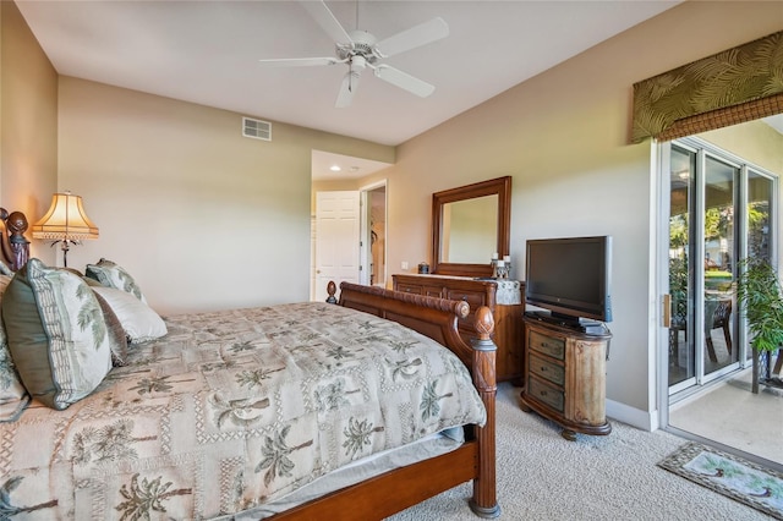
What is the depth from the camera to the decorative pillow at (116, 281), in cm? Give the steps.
Edges: (84, 273), (145, 299)
Physical size parallel to the image plane ≈ 39.5 cm
Size in the image = √((145 − 84)² + (299 − 273)²) = 66 px
Focal length ≈ 340 px
Depth = focal length × physical size ÷ size in the image = 340 × 39.5 ÷ 66 = 203.5 cm
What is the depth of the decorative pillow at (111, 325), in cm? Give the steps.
Edges: (93, 288), (115, 366)
Physical size parallel to the image plane ≈ 32.8 cm
Size in the image = √((115 − 93)² + (366 − 288)²) = 81 px
Depth = focal length × physical size ÷ size in the image = 340 × 32.8 ÷ 81 = 137.7 cm
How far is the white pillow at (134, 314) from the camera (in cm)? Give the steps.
Edges: (91, 287), (167, 333)
Physical size parallel to the image plane ≈ 44.2 cm
Size in the image = √((167 − 91)² + (333 − 287)²) = 89 px
Depth = focal length × physical size ÷ size in the image = 340 × 44.2 ÷ 89 = 168.9 cm
